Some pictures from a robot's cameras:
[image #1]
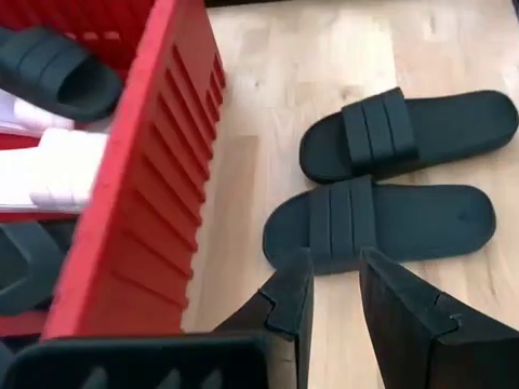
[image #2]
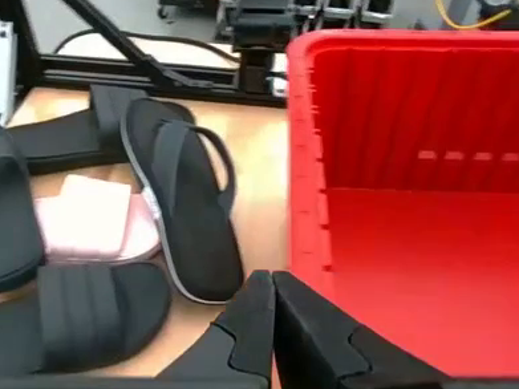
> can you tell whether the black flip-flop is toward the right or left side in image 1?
right
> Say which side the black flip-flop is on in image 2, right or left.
left
